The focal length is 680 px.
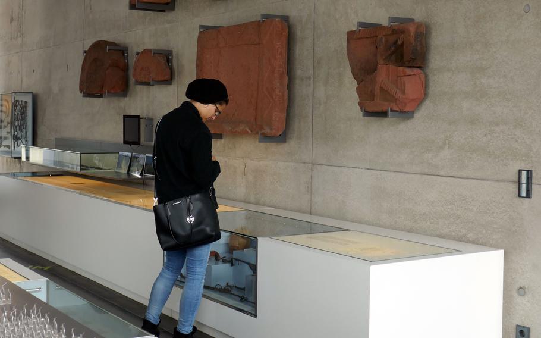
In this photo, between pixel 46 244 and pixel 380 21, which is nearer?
pixel 380 21

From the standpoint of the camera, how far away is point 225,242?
450cm

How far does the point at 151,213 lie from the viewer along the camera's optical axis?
16.8 feet

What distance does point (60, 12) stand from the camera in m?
9.57

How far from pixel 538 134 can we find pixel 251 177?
277 cm

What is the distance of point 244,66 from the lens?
5516 millimetres

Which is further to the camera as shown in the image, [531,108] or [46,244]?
[46,244]

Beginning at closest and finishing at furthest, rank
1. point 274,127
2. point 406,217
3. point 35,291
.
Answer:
point 35,291
point 406,217
point 274,127

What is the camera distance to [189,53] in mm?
6602

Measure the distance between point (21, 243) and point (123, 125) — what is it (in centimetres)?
194

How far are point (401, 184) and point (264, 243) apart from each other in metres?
1.03

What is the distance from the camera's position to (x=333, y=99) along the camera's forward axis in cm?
496

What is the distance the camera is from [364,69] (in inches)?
175

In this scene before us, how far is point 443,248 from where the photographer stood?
3748 millimetres

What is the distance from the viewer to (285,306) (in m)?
3.84

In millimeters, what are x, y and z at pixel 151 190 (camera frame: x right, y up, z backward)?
(-1155, -210, -6562)

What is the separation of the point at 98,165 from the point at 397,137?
3.71 meters

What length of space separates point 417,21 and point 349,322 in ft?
6.51

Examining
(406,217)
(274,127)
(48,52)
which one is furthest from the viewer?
(48,52)

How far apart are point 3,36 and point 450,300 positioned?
10.4 metres

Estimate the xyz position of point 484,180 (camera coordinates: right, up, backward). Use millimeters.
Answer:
(1222, -63, -3871)

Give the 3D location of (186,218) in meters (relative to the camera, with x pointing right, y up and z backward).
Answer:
(-0.48, -0.28, -3.89)

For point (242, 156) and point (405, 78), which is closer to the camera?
point (405, 78)
